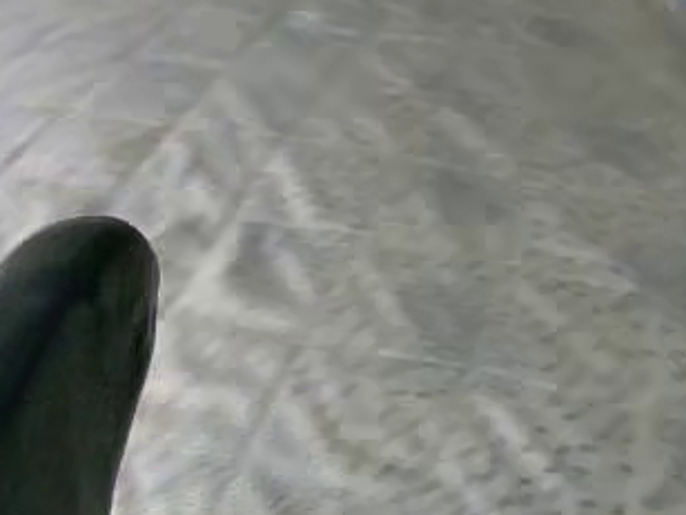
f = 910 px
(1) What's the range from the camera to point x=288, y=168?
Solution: Roughly 68.5 cm.
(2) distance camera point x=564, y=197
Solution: Somewhere near 65.1 cm.
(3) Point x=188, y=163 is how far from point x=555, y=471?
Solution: Best guess: 36.6 cm.
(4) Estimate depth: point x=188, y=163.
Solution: 69.4 cm, roughly.
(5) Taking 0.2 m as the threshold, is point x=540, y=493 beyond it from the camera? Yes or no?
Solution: yes
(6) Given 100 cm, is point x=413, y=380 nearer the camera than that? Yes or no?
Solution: yes
